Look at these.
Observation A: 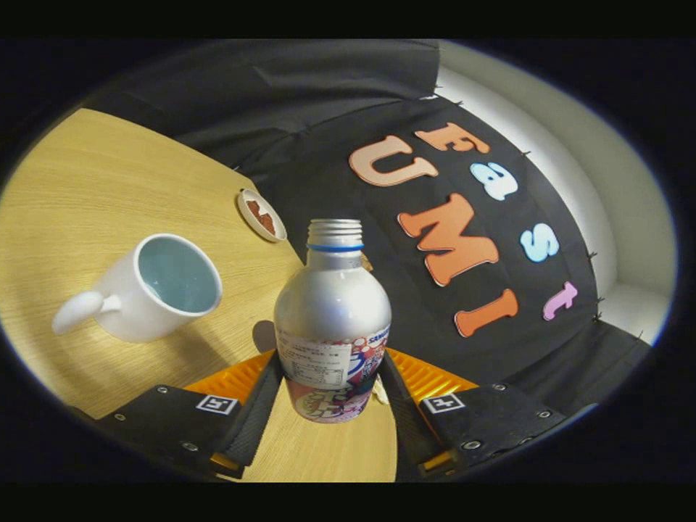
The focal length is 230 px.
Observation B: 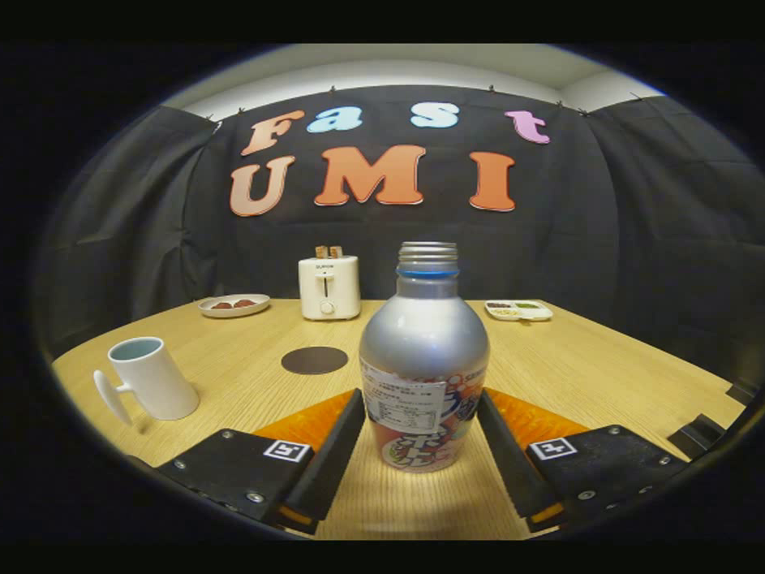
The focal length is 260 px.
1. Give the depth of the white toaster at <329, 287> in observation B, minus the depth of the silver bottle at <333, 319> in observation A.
0.452 m
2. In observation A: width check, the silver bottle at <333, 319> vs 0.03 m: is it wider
Yes
